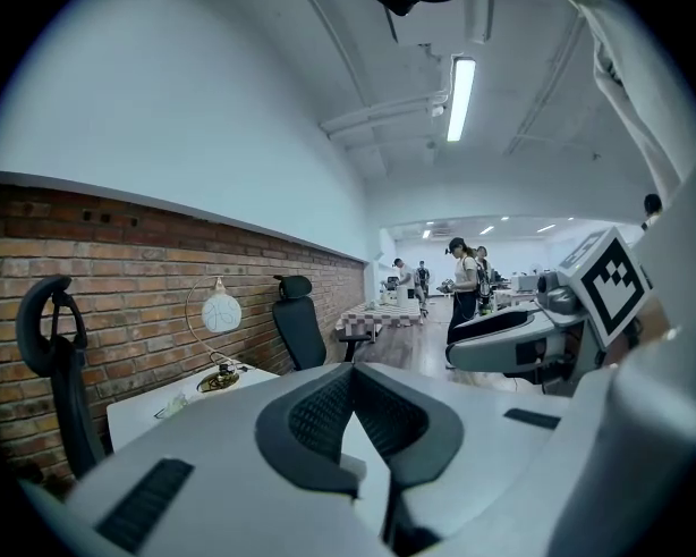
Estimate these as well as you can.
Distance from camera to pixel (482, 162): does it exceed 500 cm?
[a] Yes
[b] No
[b]
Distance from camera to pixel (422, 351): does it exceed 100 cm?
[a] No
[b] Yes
[b]
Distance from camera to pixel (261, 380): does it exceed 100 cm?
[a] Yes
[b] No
[b]
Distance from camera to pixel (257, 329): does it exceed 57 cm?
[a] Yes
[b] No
[a]
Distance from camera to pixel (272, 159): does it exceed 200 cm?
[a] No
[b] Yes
[a]
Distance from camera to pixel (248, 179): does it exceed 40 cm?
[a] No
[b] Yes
[b]
